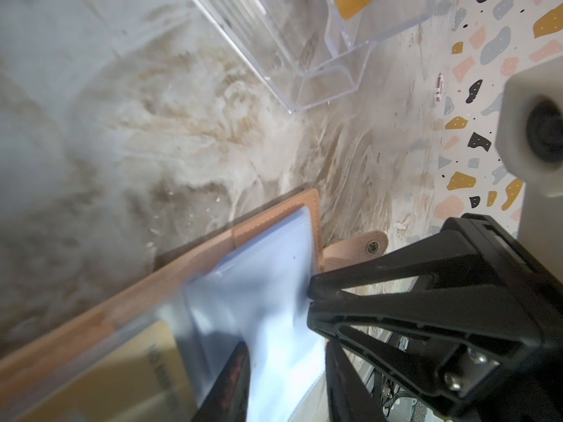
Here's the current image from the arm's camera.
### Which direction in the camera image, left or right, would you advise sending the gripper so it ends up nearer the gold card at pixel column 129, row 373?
Left.

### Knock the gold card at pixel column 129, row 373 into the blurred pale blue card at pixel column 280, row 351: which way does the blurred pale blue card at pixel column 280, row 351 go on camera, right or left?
Right.

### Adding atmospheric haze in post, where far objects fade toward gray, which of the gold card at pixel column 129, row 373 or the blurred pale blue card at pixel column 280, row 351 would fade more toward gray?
The blurred pale blue card.

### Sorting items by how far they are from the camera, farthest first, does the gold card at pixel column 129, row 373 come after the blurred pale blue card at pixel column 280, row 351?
Yes.

